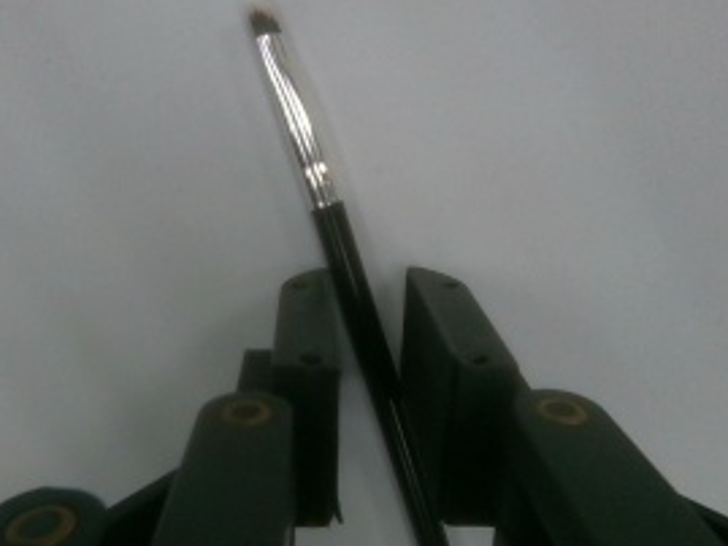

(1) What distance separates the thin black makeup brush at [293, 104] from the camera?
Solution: 10.5 cm
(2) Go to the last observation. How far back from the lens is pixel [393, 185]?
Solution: 10.9 cm
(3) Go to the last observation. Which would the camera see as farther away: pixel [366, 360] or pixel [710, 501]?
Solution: pixel [710, 501]
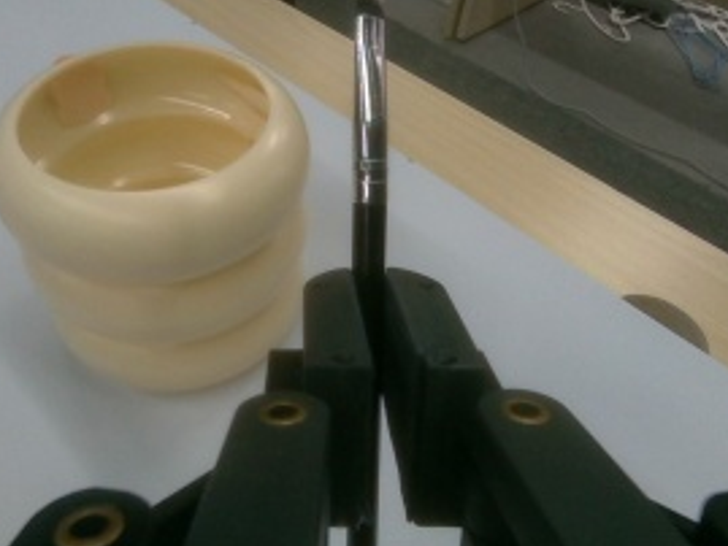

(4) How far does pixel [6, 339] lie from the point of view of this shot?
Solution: 23.1 cm
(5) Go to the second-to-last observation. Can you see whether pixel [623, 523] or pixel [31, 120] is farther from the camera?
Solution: pixel [31, 120]
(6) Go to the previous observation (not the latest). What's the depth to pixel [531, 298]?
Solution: 11.4 cm
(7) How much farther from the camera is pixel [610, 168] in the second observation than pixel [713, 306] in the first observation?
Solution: 142.9 cm
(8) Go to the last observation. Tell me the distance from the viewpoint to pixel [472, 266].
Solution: 29.0 cm
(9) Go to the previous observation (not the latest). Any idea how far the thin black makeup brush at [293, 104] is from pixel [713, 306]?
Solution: 8.8 cm
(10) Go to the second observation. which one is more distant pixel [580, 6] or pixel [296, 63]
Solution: pixel [580, 6]
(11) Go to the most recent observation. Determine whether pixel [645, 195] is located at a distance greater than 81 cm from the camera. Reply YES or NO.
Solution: YES
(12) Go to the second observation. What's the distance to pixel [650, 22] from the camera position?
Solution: 208.0 cm
